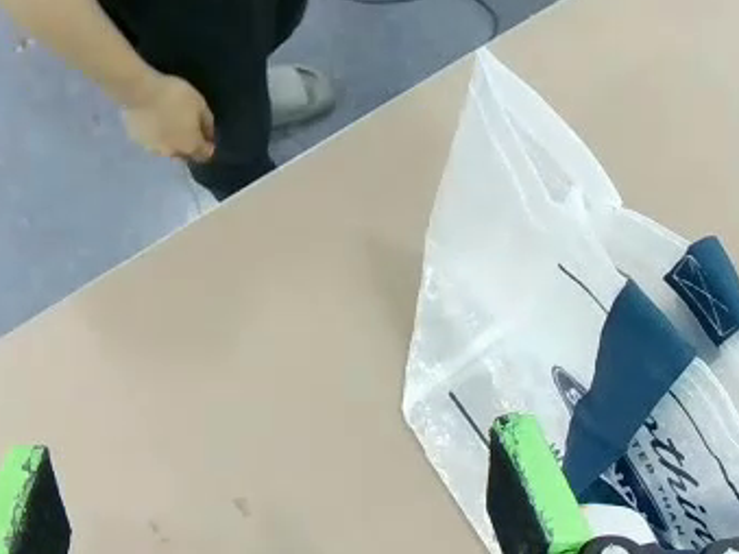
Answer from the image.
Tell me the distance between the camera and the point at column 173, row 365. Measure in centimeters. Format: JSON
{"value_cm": 51.9}
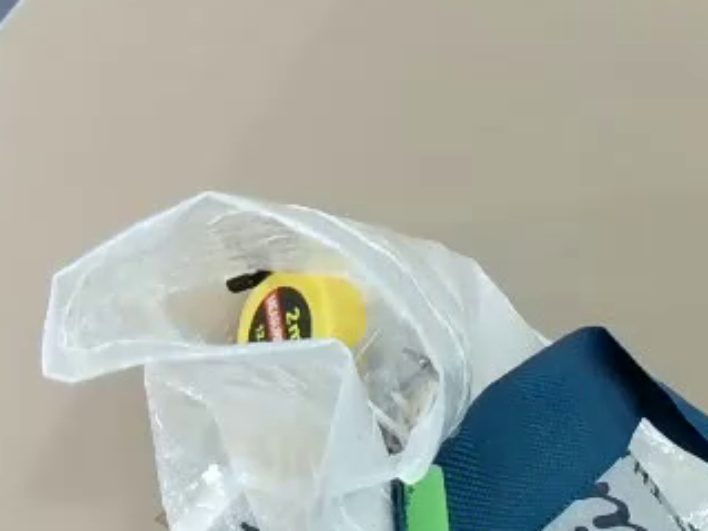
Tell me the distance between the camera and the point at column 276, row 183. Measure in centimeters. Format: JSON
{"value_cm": 35.4}
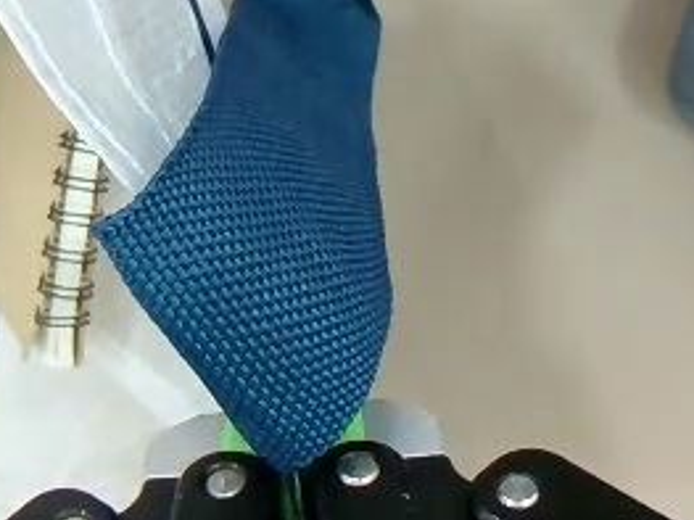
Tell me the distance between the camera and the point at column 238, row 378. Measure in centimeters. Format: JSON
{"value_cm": 11.3}
